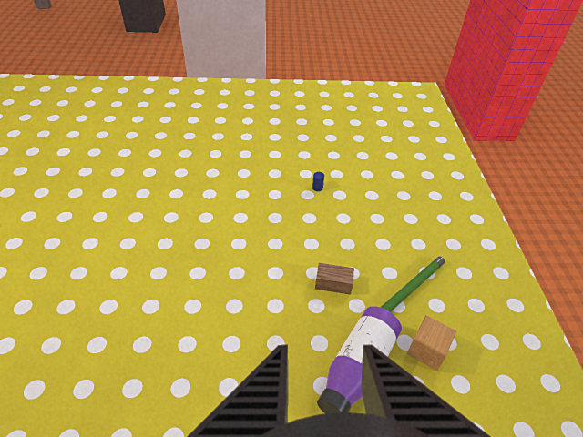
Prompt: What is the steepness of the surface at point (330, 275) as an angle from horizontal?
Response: 1°

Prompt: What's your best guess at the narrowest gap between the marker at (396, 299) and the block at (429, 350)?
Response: 1.4 inches

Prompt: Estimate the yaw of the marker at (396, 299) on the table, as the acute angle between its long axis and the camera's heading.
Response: 46°

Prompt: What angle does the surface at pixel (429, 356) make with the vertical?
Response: 0°

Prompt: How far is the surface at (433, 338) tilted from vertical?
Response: 90°

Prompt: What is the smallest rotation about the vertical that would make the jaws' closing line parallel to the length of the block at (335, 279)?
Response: 9°

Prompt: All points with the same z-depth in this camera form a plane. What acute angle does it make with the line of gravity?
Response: 46°

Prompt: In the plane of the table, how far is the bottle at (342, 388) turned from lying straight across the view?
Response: 57°

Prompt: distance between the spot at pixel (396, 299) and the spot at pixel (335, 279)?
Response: 3.0 inches

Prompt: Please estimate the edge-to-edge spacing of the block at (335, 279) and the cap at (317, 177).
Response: 6.0 inches

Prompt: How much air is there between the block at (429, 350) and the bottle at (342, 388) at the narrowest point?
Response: 0.6 inches

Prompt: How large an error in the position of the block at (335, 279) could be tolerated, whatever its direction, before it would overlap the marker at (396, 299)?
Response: 1.5 inches

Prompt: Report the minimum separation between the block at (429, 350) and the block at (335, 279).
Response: 3.4 inches

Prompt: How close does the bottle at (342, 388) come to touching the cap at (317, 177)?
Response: 8.8 inches

